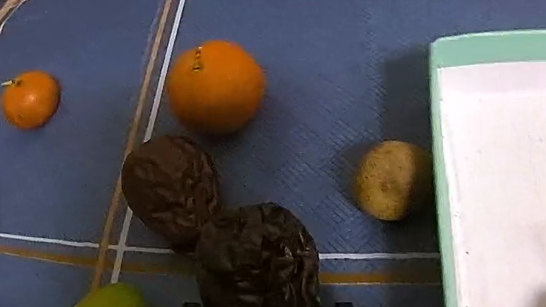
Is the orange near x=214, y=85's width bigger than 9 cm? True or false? False.
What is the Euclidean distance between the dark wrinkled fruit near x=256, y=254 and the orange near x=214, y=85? The distance is about 7.1 cm.
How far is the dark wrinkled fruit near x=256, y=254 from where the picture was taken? It's roughly 11.2 cm from the lens.
